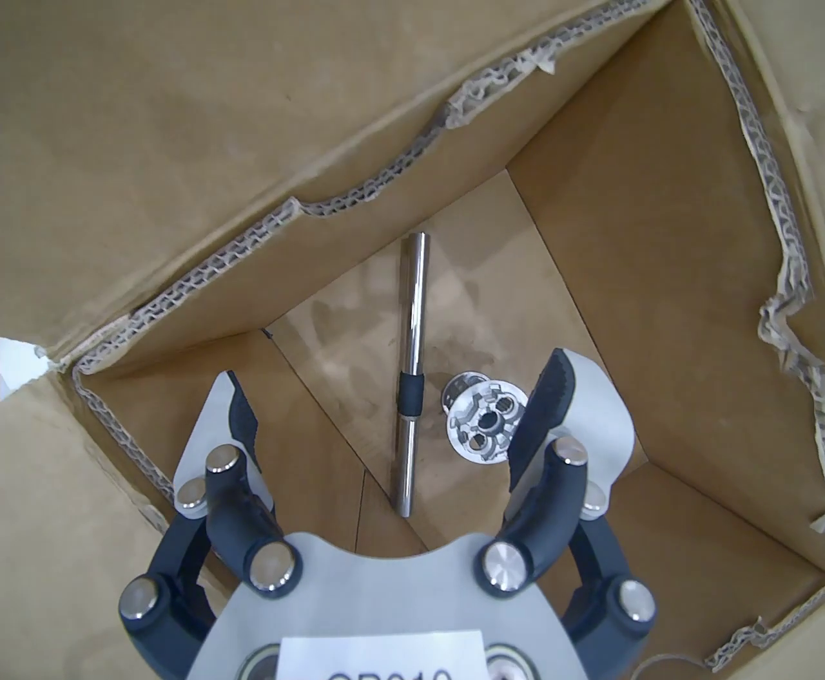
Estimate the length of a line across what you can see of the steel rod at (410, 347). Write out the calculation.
Real size ≈ 25.0 cm
Edge pixels: (403, 517), (416, 232)
Size in the image = √((416 − 403)² + (517 − 232)²) = 285 px
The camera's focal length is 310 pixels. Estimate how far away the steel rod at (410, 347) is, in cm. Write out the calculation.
Depth = focal length × real size ÷ size in the image = 310 × 25.0 ÷ 285 = 27.2 cm
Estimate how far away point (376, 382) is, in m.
0.284
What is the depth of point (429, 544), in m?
0.309
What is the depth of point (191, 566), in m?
0.076
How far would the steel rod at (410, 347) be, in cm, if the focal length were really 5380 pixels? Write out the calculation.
Depth = focal length × real size ÷ size in the image = 5380 × 25.0 ÷ 285 = 471.9 cm
